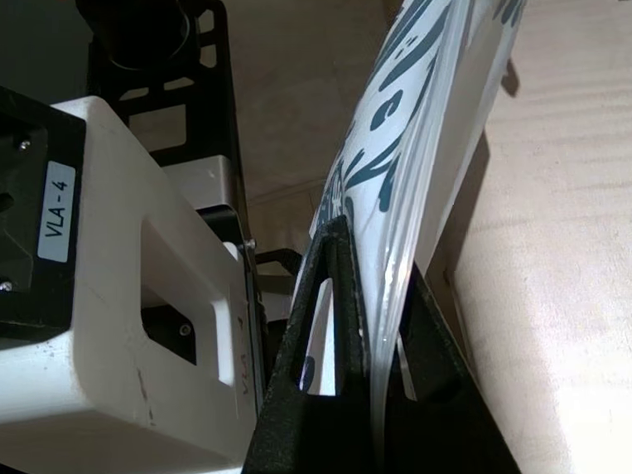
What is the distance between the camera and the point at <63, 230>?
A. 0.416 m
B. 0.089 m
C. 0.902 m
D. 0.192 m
D
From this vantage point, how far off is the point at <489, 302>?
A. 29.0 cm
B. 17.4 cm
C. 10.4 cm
A
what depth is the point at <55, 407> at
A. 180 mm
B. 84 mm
A
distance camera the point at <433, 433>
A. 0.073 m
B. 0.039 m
A
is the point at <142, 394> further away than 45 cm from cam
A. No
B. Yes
A
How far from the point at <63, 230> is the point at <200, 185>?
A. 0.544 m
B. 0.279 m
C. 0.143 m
B
